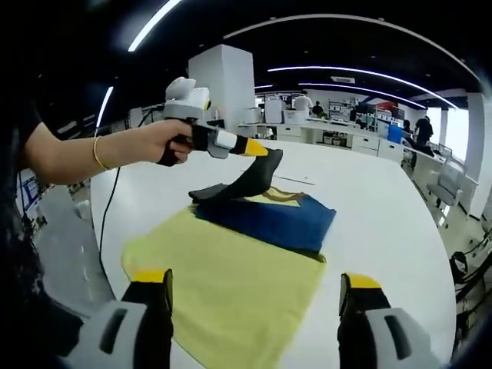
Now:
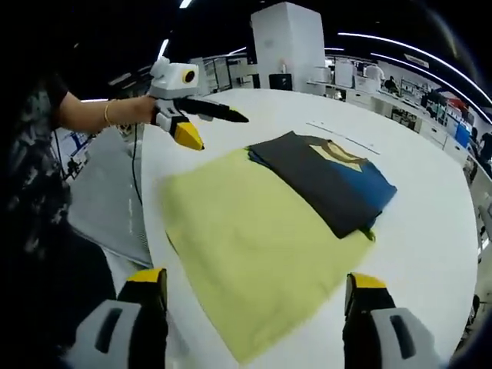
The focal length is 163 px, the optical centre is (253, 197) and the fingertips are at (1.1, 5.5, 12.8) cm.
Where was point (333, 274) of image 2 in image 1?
[299, 299]
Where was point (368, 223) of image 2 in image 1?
[316, 248]
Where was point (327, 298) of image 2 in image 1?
[300, 320]
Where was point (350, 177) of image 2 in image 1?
[291, 213]
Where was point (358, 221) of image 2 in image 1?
[307, 249]
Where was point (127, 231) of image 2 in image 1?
[88, 297]
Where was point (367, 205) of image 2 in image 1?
[312, 233]
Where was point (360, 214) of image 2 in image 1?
[308, 241]
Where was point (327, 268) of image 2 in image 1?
[293, 295]
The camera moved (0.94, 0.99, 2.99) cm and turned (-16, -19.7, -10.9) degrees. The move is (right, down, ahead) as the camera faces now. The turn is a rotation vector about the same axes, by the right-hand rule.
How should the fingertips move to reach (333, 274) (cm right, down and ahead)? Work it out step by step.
Match in image 1: (299, 299)
Lens distortion: too large to triangulate
Depth ≈ 16.8 cm
Right of the camera ≈ 9.8 cm
Down from the camera ≈ 9.5 cm
From the fingertips = (right, down, depth) - fingertips = (9.8, 9.5, 16.8) - (1.1, 5.5, 12.8) = (8.7, 4.0, 4.0) cm
Would closing now pinch that exact spot? no
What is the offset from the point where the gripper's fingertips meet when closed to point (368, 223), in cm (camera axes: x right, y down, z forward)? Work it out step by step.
Match in image 1: (316, 248)
Lens distortion: too large to triangulate
Depth ≈ 20.1 cm
Right of the camera ≈ 17.5 cm
Down from the camera ≈ 3.9 cm
From the fingertips = (right, down, depth) - fingertips = (17.5, 3.9, 20.1) - (1.1, 5.5, 12.8) = (16.4, -1.6, 7.3) cm
Would closing now pinch that exact spot? no
